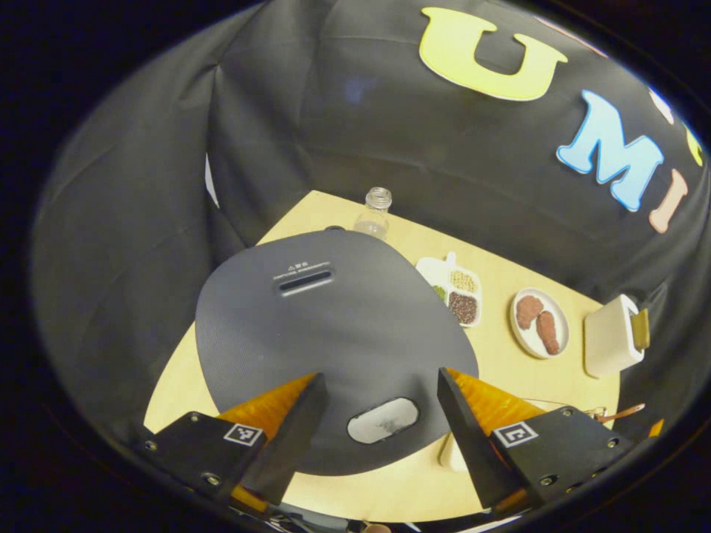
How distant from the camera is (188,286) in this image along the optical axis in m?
0.72

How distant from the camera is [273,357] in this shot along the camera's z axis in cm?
17.8

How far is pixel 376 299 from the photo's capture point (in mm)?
221

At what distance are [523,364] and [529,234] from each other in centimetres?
43.0

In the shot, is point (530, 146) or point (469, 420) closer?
point (469, 420)

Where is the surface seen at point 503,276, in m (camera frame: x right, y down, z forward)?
(0.405, 0.029, 0.556)

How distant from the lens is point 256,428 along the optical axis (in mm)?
75

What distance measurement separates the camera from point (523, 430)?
0.05 metres

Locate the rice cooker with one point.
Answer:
(329, 326)

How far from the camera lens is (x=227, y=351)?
17.3cm

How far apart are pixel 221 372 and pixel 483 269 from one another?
61.4cm

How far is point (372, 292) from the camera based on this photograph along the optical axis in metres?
0.23

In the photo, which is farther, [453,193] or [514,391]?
[453,193]

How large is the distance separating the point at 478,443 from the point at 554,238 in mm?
750

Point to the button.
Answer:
(383, 419)

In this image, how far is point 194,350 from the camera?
1.109ft

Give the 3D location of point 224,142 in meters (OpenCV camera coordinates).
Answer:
(-0.423, -0.435, 0.557)

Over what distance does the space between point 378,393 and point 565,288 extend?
2.601 feet

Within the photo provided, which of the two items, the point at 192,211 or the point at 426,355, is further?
the point at 192,211
